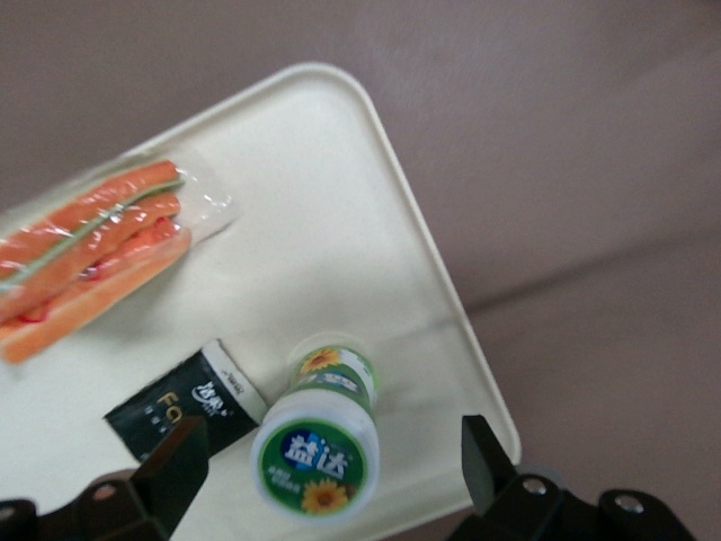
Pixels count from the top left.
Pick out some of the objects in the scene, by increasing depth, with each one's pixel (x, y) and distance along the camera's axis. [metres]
1. white green gum bottle: [316, 458], 0.174 m
2. packaged carrot sticks: [69, 254], 0.177 m
3. dark green packet: [207, 383], 0.234 m
4. white plastic tray: [330, 233], 0.246 m

